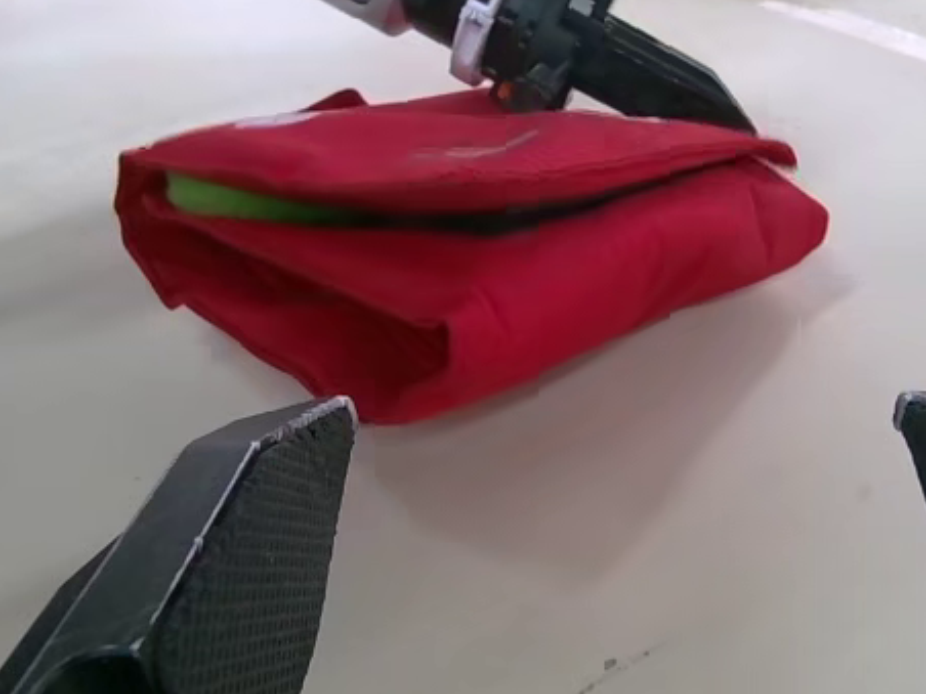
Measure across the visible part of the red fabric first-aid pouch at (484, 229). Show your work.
True size ≈ 20.4 cm
Opposite edges: (185, 306), (791, 152)
Apparent size = sqrt((791 - 185)^2 + (306 - 152)^2) = 625 px
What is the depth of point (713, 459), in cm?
22.6
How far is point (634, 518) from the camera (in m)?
0.211
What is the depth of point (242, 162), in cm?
22.1
